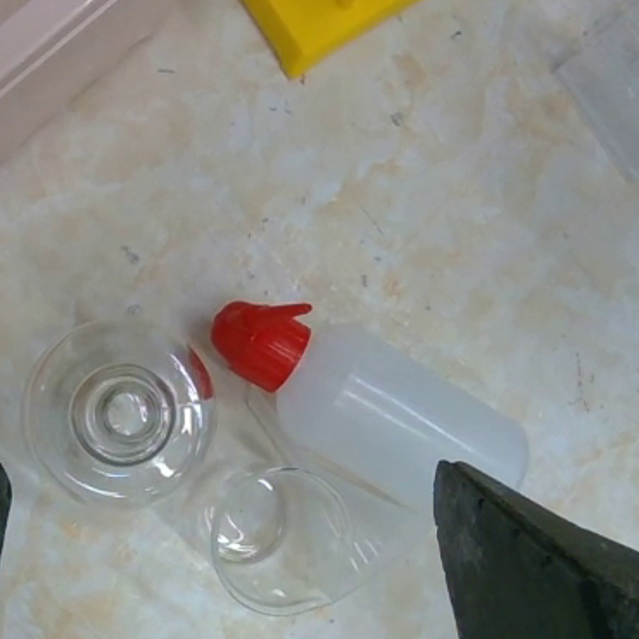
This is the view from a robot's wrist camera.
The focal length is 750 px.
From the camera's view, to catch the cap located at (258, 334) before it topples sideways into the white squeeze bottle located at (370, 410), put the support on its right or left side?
right
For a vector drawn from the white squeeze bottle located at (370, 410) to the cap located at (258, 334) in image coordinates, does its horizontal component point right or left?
left
